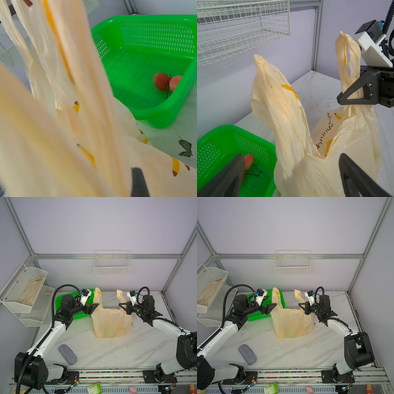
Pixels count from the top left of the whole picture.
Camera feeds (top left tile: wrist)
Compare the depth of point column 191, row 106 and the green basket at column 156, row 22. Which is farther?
the green basket at column 156, row 22

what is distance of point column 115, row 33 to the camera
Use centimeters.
58.4 centimeters

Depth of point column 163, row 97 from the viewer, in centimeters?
40.7 centimeters

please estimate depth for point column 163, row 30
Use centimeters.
44.9 centimeters

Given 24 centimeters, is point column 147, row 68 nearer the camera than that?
no

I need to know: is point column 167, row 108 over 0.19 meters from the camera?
yes

